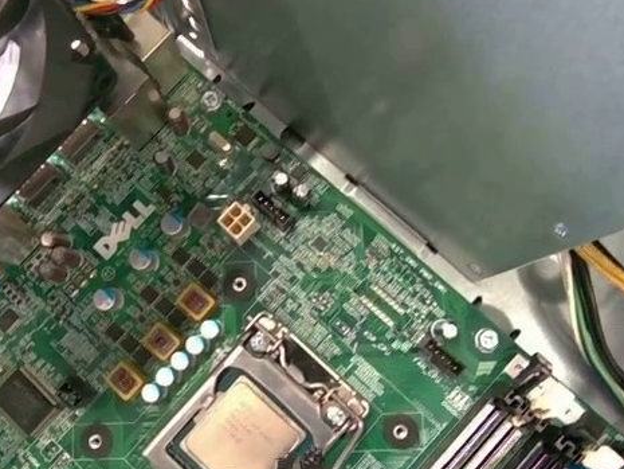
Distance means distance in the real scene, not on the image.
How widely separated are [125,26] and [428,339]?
14.7cm

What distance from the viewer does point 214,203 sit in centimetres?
19.9

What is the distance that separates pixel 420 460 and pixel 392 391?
0.98 inches

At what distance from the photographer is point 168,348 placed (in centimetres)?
18.0

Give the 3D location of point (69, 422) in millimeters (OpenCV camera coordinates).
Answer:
(-88, 68, 181)

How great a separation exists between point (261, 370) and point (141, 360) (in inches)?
1.73

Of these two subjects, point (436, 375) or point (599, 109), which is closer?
point (599, 109)

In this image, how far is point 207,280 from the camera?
19.1 cm

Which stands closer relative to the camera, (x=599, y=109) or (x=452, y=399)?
(x=599, y=109)

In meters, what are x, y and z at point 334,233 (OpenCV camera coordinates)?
(0.008, 0.000, 0.197)

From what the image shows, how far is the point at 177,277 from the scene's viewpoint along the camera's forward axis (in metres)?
0.192

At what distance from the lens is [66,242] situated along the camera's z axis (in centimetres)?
19.1

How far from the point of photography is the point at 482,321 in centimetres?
19.0

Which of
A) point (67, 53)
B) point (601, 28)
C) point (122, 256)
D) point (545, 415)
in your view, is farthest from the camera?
point (122, 256)

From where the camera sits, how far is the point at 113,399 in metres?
0.183

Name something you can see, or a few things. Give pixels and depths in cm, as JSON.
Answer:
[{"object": "motherboard", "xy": [376, 309], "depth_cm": 19.1}]

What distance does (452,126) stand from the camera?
0.417 ft

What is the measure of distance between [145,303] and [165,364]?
0.95 inches
